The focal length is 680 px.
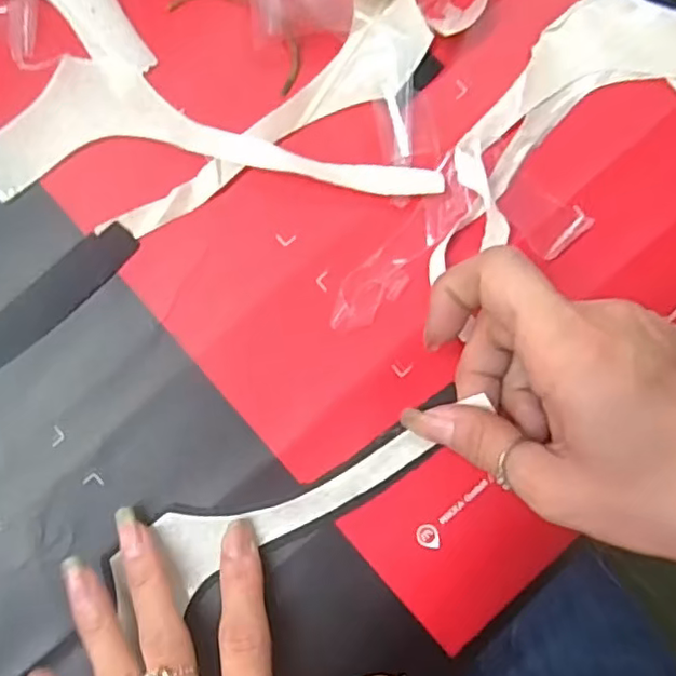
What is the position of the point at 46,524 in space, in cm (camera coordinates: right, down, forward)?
(-11.5, 7.4, 25.4)

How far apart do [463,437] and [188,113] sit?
170mm

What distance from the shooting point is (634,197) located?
29.9 centimetres

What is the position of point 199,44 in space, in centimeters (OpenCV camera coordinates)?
(-5.9, -12.2, 28.6)

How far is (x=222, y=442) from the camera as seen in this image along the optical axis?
27.0 centimetres

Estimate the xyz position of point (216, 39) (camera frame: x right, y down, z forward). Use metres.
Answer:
(-0.052, -0.124, 0.288)

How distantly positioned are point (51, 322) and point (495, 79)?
209mm

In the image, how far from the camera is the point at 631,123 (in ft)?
0.995

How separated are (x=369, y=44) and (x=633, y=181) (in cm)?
12.2

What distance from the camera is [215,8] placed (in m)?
0.290

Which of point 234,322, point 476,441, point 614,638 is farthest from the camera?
point 614,638

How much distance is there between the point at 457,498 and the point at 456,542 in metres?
0.018

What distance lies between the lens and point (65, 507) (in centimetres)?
25.7

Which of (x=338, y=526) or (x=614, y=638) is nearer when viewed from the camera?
(x=338, y=526)

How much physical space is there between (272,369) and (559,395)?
0.369 feet

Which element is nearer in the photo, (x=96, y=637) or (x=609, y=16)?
(x=96, y=637)

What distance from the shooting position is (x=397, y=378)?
0.280 metres

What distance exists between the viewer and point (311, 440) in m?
0.274

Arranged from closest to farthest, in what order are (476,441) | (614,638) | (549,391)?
(549,391), (476,441), (614,638)

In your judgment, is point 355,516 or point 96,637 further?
point 355,516

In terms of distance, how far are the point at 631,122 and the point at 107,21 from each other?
0.719 feet

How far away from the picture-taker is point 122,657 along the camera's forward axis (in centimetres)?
22.8

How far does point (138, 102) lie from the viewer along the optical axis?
10.92 inches
